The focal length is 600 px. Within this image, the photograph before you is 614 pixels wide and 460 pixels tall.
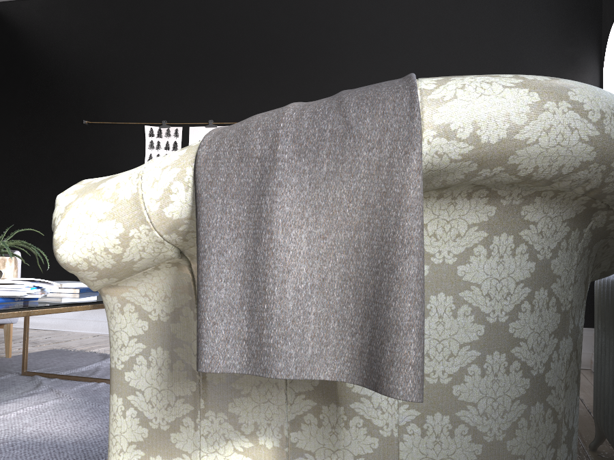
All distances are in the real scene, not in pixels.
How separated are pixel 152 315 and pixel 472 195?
28.3 inches

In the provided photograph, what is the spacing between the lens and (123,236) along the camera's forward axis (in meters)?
1.15

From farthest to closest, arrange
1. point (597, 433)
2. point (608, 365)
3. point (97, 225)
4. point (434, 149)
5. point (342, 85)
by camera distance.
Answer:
point (342, 85), point (597, 433), point (608, 365), point (97, 225), point (434, 149)

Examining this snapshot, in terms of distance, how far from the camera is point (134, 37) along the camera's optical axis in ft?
20.3

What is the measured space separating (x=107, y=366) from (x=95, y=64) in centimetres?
347

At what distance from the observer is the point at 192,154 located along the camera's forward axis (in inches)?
43.4

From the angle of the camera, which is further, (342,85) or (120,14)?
(120,14)

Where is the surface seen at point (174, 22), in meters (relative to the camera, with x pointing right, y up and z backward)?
(-1.32, 2.06, -6.07)

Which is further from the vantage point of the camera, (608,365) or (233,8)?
(233,8)

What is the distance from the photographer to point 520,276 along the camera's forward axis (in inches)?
47.7

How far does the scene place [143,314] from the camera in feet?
4.35

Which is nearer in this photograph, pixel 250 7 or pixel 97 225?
pixel 97 225

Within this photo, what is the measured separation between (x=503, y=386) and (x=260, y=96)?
489cm

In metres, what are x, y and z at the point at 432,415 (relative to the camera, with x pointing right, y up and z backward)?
(0.25, -0.37, -1.18)

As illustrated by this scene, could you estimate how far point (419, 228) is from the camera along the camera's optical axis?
97cm

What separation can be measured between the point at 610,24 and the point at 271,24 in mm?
2912

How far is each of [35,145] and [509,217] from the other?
629cm

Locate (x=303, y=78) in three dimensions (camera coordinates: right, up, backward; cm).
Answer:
(-3, 141, -564)

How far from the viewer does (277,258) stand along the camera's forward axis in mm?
1007

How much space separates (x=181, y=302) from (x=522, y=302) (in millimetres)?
708

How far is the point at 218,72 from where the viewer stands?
5.90 m

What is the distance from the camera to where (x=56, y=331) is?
20.2 feet

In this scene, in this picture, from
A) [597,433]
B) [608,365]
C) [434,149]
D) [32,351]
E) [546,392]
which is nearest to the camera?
[434,149]
